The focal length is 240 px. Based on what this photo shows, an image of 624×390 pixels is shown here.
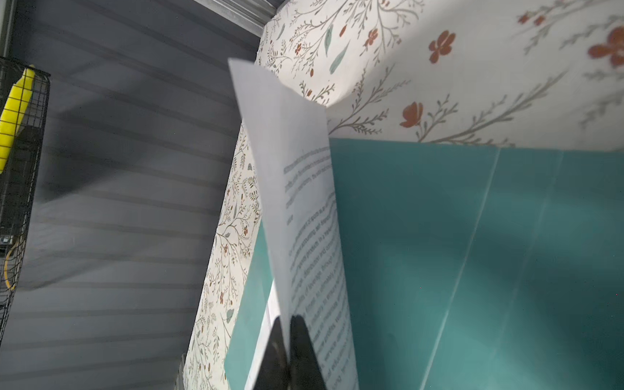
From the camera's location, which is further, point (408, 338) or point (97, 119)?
point (97, 119)

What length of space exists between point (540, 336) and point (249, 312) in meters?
0.28

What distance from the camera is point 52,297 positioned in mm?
408

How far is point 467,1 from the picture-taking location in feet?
0.48

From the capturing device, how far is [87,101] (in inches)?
14.92

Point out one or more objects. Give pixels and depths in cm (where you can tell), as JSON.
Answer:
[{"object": "printed sheet", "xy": [301, 189]}, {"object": "teal folder", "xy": [444, 242], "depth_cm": 13.2}]

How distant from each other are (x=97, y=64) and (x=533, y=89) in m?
0.55

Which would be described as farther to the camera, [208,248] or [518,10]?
[208,248]

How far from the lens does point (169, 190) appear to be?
476mm

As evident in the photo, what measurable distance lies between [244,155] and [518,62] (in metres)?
0.38

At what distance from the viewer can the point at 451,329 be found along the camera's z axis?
12.3 cm

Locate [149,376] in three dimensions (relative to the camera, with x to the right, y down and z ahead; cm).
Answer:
(-37.2, 38.8, 53.2)

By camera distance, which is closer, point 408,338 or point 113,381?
point 408,338

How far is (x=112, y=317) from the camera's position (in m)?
0.47

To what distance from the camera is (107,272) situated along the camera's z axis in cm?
44.6

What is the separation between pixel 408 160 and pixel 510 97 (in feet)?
0.17

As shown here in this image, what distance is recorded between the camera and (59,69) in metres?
0.35

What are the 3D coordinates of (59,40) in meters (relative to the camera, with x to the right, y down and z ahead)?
(-0.400, -0.230, 0.346)
